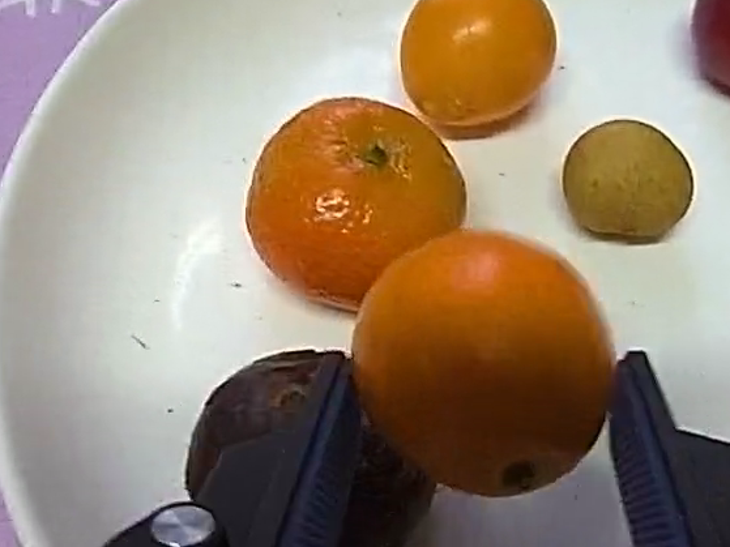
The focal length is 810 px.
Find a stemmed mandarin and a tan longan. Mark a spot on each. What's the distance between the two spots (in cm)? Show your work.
Stemmed mandarin: at (355, 199), depth: about 14.7 cm
Tan longan: at (627, 179), depth: about 16.7 cm
Offset across the image: about 5.4 cm
Depth offset = 16.7 - 14.7 = 2.0 cm
Total distance = sqrt(offset across the image^2 + depth offset^2) = sqrt(5.4^2 + 2.0^2) = 5.8 cm
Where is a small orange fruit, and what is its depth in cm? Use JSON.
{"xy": [477, 48], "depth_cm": 17.7}
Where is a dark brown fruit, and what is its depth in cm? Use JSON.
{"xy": [246, 410], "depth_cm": 12.5}
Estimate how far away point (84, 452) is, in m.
0.13
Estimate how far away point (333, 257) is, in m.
0.15
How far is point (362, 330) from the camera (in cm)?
10.8
